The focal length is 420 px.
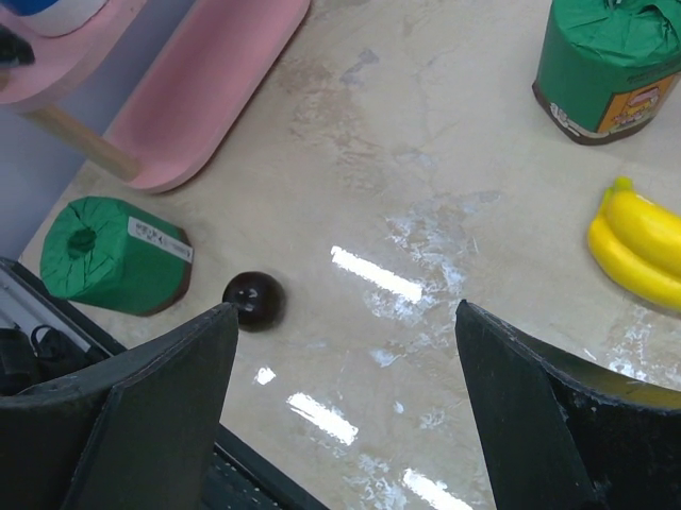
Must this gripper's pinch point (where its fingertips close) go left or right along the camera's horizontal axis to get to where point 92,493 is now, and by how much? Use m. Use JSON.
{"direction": "left", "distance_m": 0.042}

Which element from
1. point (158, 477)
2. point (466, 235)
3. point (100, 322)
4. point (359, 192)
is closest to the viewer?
point (158, 477)

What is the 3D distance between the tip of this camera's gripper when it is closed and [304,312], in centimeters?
29.4

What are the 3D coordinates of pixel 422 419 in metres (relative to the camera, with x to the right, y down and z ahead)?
(0.066, 0.140, 0.370)

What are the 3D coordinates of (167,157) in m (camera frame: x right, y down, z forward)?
(-0.232, -0.133, 0.533)

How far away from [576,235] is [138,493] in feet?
1.295

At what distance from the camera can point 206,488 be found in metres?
0.407

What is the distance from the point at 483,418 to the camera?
11.9cm

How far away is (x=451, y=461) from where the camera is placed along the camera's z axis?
35.2 centimetres

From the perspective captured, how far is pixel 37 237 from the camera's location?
60.8 cm

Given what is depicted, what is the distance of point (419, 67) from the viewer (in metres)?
0.493

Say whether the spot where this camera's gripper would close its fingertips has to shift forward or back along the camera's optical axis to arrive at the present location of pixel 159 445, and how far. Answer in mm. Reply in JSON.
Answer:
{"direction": "back", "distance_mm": 61}

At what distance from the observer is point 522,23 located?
0.469 meters

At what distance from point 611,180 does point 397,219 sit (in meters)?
0.203

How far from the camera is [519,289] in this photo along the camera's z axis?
0.380 m

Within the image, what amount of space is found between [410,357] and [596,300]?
0.169m

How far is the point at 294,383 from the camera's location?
1.368 ft

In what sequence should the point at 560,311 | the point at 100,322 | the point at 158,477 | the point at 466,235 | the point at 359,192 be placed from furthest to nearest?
the point at 100,322, the point at 359,192, the point at 466,235, the point at 560,311, the point at 158,477

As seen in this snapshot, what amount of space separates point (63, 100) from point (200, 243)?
1.080 ft

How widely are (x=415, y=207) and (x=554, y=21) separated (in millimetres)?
198

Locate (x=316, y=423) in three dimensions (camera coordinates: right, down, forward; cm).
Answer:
(-3.1, 15.4, 39.8)

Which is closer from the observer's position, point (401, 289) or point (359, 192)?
point (401, 289)

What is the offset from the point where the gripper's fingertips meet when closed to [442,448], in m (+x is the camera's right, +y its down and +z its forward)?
(0.082, 0.144, 0.209)

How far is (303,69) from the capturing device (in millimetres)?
549

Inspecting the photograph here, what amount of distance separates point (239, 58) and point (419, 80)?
0.244 metres

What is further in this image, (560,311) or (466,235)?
(466,235)

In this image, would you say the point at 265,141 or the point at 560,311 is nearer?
the point at 560,311
